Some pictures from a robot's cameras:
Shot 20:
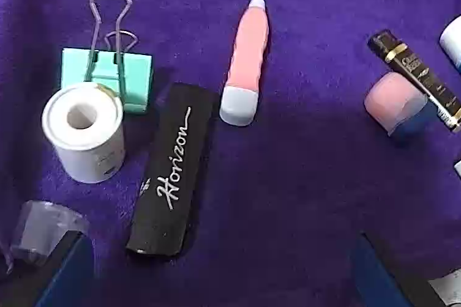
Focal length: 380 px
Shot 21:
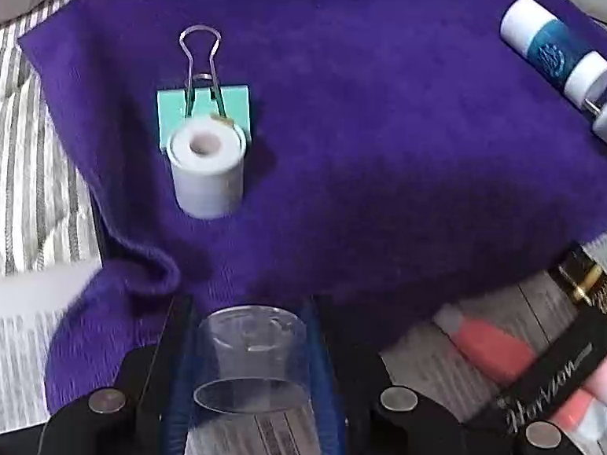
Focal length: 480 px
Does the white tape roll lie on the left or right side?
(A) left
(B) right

A

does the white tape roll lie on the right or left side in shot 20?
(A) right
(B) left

B

